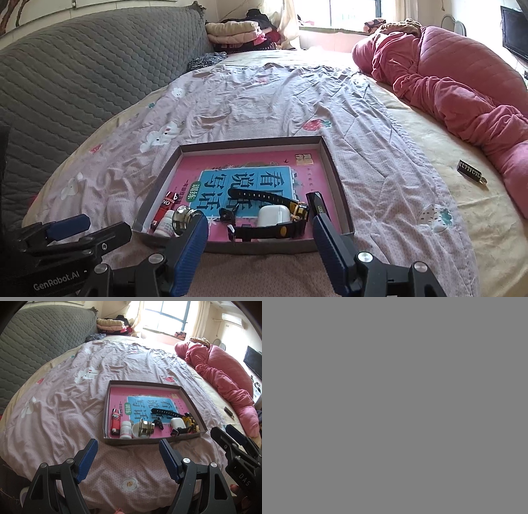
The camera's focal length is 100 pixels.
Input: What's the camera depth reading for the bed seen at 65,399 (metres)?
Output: 0.295 metres
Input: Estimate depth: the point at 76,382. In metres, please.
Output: 0.358 metres
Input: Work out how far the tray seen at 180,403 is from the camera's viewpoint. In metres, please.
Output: 0.356 metres
